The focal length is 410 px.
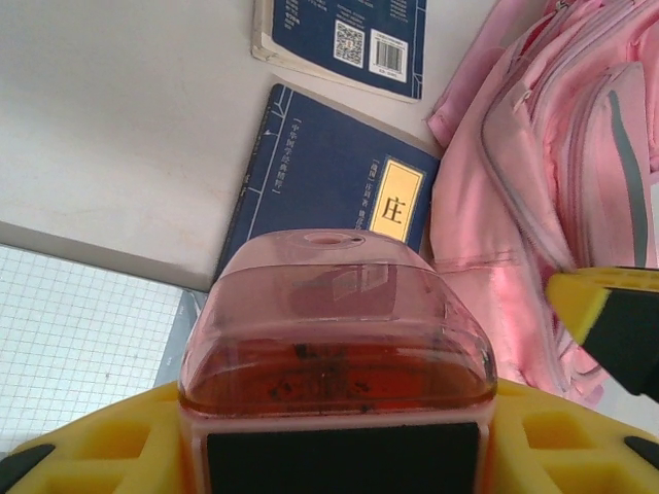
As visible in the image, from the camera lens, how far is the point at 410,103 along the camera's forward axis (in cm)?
29.9

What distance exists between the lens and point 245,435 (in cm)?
6.2

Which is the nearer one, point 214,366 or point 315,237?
point 214,366

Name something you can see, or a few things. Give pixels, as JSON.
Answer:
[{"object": "small clear pink box", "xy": [335, 340]}]

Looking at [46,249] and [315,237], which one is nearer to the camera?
[315,237]

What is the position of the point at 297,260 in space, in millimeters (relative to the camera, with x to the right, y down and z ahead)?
(-7, 3, 91)

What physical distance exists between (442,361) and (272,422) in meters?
0.028

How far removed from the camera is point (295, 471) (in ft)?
0.208

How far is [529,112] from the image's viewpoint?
0.254 metres

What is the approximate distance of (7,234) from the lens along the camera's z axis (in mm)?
190

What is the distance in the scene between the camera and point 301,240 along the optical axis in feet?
0.356

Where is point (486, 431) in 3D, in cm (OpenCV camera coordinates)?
(2.5, 3.0, 6.5)

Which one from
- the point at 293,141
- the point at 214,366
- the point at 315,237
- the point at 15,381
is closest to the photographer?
the point at 214,366

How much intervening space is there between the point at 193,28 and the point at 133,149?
0.077 metres

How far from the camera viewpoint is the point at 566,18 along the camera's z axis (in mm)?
293

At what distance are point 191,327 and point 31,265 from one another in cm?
8.1

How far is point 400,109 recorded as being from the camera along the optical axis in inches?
11.60

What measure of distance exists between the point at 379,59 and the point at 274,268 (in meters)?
0.239
